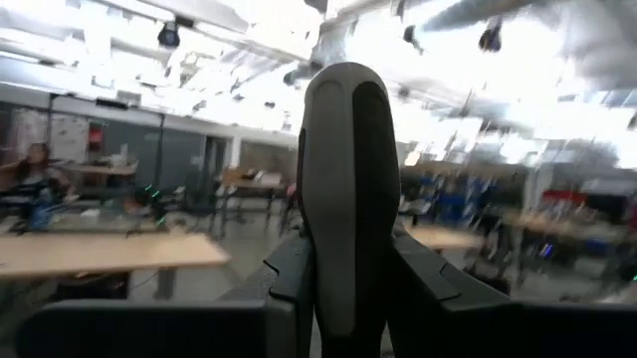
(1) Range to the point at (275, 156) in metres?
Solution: 4.95 m
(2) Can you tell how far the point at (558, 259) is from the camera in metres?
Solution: 3.65 m
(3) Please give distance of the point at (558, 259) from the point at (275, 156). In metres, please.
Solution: 3.88 m
